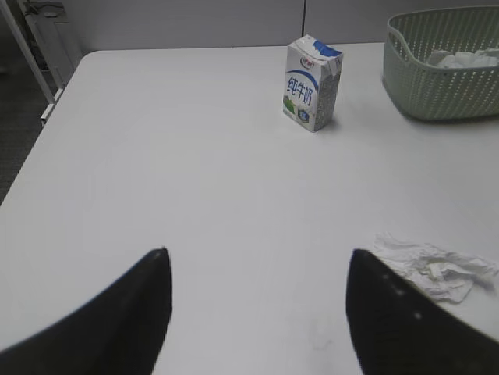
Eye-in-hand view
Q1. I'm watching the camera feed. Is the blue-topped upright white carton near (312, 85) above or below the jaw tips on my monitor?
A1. Above.

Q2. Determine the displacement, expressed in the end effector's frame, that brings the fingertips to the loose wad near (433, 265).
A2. Right 16.8 centimeters, down 13.4 centimeters, forward 21.3 centimeters.

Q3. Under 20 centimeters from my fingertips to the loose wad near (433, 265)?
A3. No.

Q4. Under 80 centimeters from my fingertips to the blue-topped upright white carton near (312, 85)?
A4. Yes.

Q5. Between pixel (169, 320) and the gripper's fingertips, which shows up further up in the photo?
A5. The gripper's fingertips.

